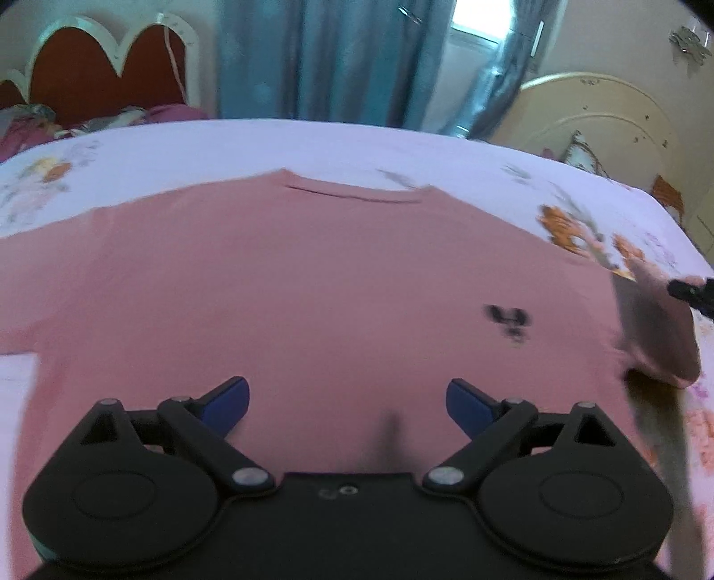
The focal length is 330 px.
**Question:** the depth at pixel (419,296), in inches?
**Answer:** Approx. 10.5 inches.

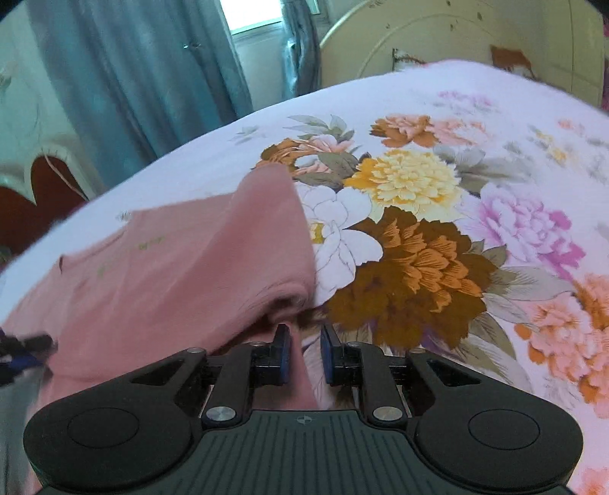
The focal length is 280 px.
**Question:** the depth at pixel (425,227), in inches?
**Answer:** Approx. 8.4 inches.

